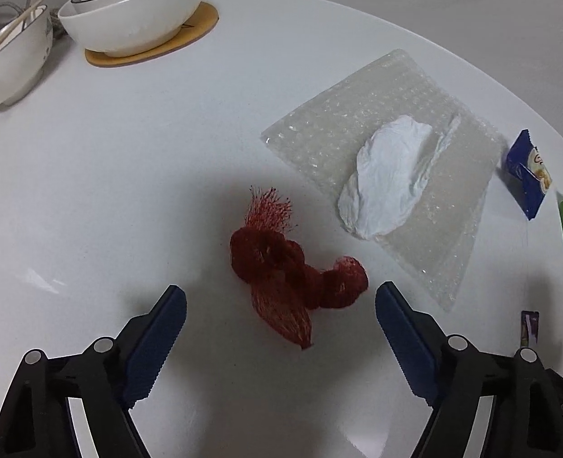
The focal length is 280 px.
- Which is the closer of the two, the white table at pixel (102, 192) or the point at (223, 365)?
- the point at (223, 365)
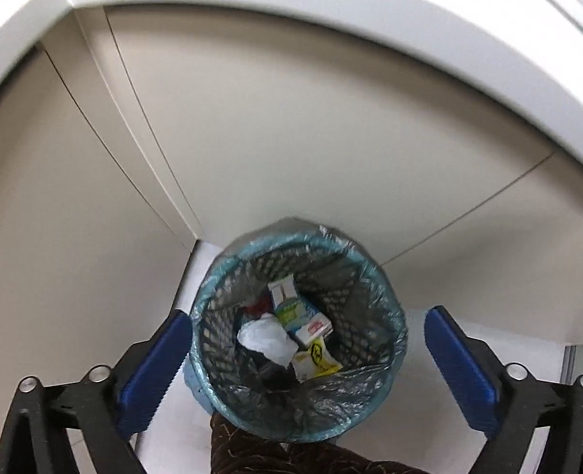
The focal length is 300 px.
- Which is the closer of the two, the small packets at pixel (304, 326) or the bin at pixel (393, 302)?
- the bin
